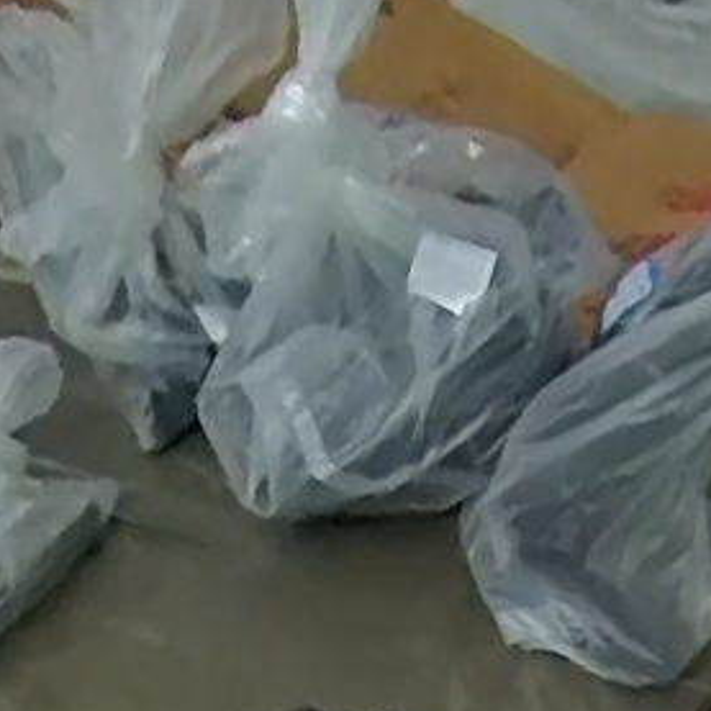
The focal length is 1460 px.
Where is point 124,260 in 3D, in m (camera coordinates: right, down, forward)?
(-0.111, -0.045, 0.702)

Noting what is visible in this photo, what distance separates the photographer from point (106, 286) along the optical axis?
71.3cm

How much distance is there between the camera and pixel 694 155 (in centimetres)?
93.1

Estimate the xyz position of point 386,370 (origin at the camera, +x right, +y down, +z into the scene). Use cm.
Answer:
(1.4, 0.7, 63.9)

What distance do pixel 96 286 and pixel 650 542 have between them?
0.303 m

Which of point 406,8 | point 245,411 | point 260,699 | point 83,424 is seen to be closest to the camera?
point 260,699

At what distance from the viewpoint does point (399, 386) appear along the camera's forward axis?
622 mm

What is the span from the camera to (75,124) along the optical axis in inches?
25.72

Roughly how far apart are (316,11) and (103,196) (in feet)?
0.430

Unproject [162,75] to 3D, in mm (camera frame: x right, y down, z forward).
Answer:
(-94, -136, 718)

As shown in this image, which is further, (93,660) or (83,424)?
(83,424)

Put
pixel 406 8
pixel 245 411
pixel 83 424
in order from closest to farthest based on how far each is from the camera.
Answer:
1. pixel 245 411
2. pixel 83 424
3. pixel 406 8

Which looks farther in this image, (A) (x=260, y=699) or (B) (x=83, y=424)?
(B) (x=83, y=424)

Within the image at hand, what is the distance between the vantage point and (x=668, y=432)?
55.3 centimetres

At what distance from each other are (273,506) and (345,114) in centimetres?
17.5

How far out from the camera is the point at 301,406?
2.076ft

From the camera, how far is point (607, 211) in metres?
1.021

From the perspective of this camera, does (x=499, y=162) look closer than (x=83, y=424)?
Yes

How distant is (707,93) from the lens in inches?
46.59

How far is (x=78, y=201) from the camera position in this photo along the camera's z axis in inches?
26.31

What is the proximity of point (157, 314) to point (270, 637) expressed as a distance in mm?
186

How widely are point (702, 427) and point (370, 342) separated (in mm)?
157

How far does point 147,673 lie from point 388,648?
0.102m
